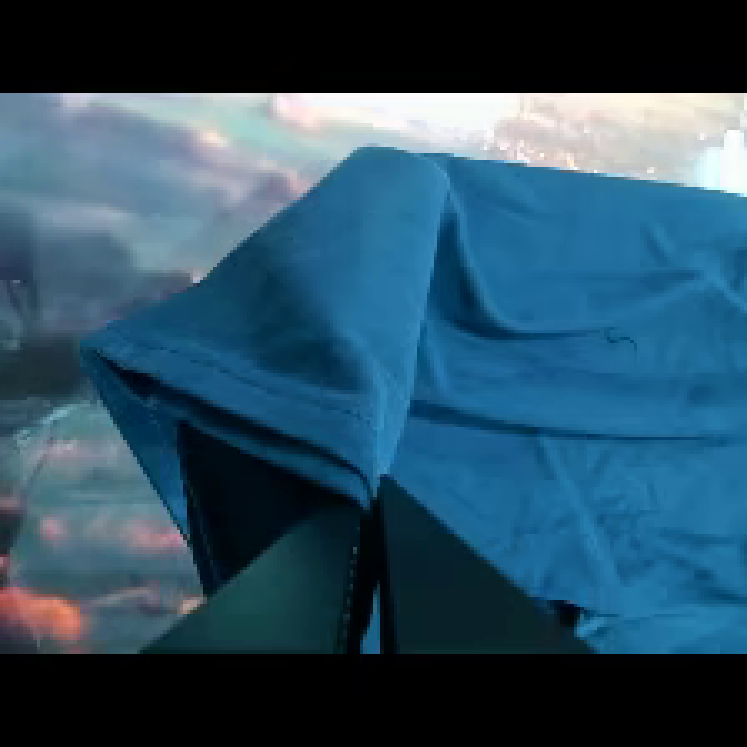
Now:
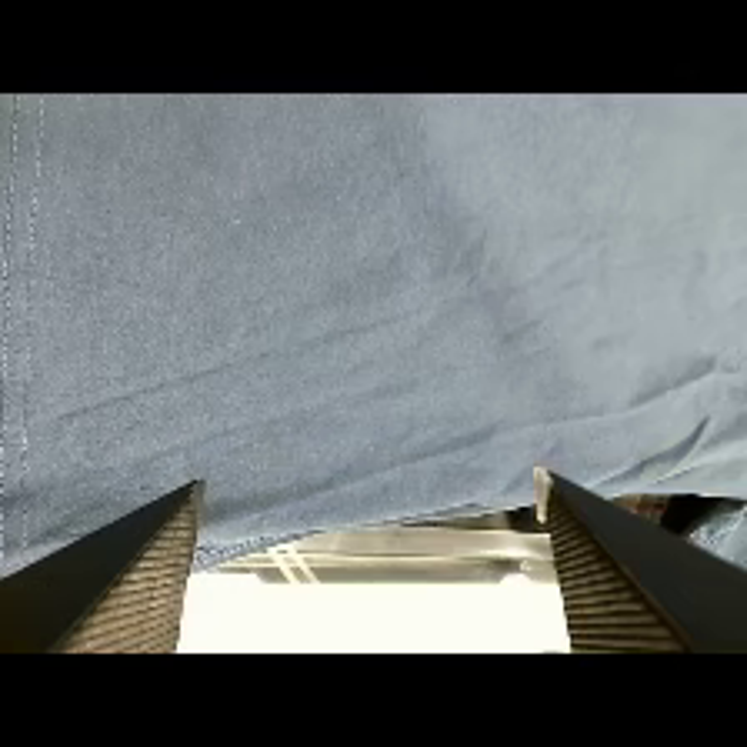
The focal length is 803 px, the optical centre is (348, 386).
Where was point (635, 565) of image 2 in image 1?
on the gripper
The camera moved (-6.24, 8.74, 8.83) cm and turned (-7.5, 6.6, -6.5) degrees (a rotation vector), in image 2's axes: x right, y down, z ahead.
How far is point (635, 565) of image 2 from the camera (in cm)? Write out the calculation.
Same point in image 1: it moves with the camera, so can't triangulate
Estimated depth ≈ 9.0 cm
